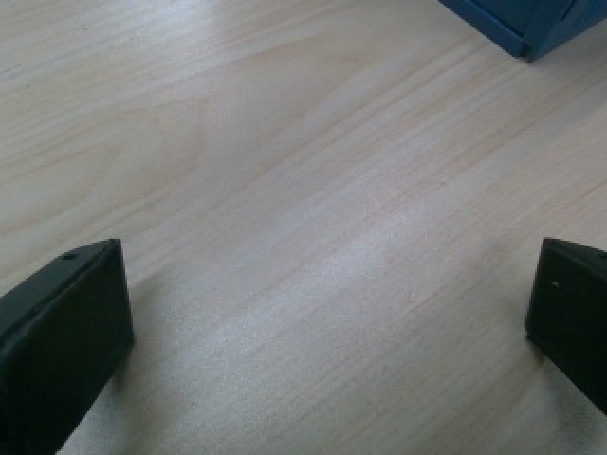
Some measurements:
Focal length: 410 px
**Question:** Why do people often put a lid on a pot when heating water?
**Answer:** A lid keeps the heat in, so the water boils faster.

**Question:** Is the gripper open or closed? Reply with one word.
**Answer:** Open

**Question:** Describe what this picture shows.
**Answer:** A close view of a pale wood-grain surface, with a dark gripper finger at each side and part of a blue object in the top right corner.

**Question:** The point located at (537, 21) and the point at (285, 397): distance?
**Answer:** Around 13.7 cm.

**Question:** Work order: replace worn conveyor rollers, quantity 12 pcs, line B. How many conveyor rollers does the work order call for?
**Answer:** 12 pcs

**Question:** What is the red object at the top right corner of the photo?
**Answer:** It's blue, not red.

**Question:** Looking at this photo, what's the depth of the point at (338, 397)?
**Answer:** Around 9.4 cm.

